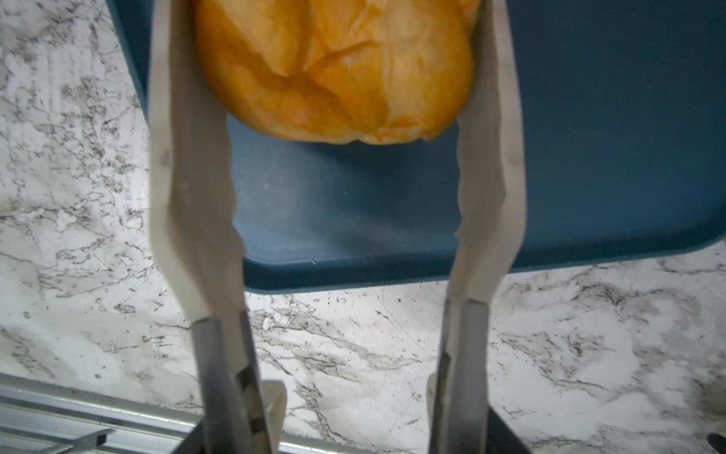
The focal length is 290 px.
(1) From the camera's point of view, is the knotted bun at pixel (337, 60) or the point at (369, 154) farther away?
Solution: point at (369, 154)
(2) i need the depth for the point at (465, 409)
(in mm) Just the number.
Solution: 58
(3) Which object has the greater depth, the point at (600, 256) or the point at (377, 101)?
Solution: point at (600, 256)
(4) Estimate the camera's range to the point at (124, 342). (in mm) Just the number.
Solution: 166
(5) What distance separates the point at (294, 300) from the camera (mm)? Just the number.
Solution: 161
(6) does the camera sit more than 30 mm from the point at (227, 9)
Solution: Yes.
